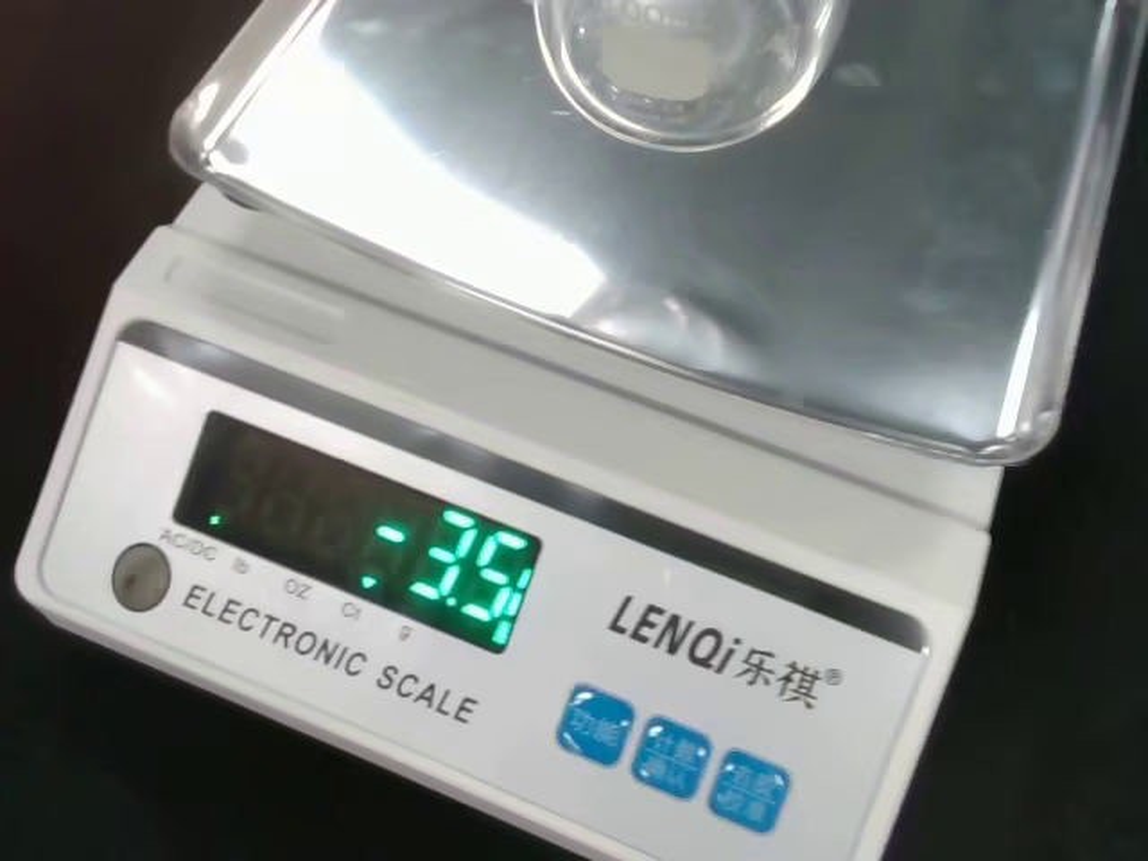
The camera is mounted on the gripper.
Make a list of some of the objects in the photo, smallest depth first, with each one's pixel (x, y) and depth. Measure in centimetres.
white electronic scale: [591, 427]; 22.7 cm
clear glass beaker: [659, 74]; 24.8 cm

